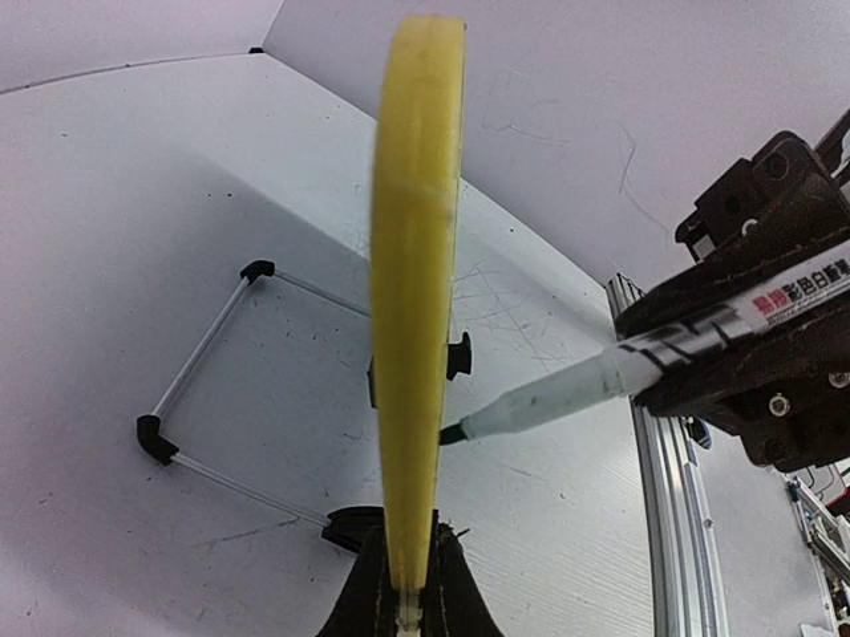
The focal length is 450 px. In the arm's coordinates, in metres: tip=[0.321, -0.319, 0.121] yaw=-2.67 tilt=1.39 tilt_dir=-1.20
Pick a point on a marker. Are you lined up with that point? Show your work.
Marker: pixel (630, 365)
Spot straight below the gripper: (275, 623)
Gap right in the image ~ 0.012 m
Gap up in the image ~ 0.011 m
Image right, in the arm's axes = (cos(yaw), sin(yaw)) = (cos(-2.67), sin(-2.67)) = (-0.891, -0.454)
Image up, in the arm's axes = (-sin(yaw), cos(yaw)) = (0.454, -0.891)
Move = gap right * image right + gap up * image up = 0.012 * (-0.891, -0.454) + 0.011 * (0.454, -0.891) = (-0.006, -0.015) m
New position = tip + move = (0.321, -0.319) + (-0.006, -0.015) = (0.315, -0.334) m
Length of the move = sqrt((-0.006)**2 + (-0.015)**2) = 0.016 m
Lined up (within 0.02 m)? 0.016 < 0.02, so yes
